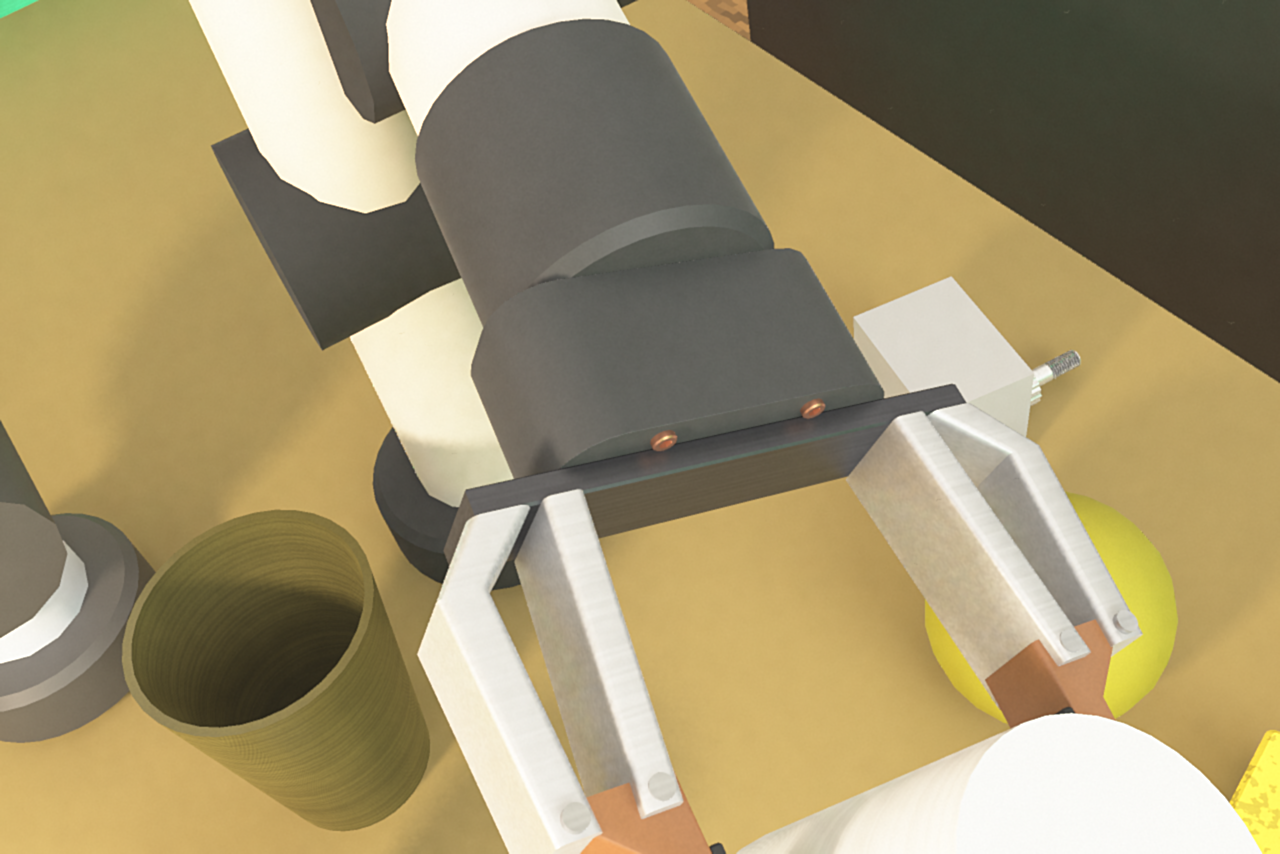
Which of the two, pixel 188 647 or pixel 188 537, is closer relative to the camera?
pixel 188 647

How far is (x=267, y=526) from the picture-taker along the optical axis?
1.428 ft

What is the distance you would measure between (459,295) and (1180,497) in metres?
0.294

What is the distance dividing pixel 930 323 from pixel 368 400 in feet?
0.870

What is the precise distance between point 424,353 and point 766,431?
0.717 ft

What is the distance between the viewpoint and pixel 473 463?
1.615 ft

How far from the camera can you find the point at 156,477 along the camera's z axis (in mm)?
598

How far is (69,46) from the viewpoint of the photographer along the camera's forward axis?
85.0 centimetres

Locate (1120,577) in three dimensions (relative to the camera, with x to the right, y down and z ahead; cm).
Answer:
(15.3, 4.8, 40.8)

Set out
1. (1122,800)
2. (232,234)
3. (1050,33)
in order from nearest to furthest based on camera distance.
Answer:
1. (1122,800)
2. (232,234)
3. (1050,33)

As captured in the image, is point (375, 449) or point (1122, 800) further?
point (375, 449)

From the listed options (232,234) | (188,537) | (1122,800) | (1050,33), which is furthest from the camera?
(1050,33)

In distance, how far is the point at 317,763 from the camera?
41.5cm

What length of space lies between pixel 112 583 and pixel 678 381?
362 mm

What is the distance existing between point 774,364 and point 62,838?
1.259 feet

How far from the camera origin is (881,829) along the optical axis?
0.196 metres

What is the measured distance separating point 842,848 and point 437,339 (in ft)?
0.901

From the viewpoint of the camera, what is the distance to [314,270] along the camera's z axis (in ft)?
1.270

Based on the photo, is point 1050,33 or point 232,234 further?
point 1050,33

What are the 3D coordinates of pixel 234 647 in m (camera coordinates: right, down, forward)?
(-0.146, 0.079, 0.459)

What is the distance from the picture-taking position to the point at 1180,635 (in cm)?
47.1

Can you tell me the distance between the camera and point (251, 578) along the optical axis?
17.71 inches

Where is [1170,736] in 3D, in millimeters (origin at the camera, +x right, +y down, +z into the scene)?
(186, 108, 448)
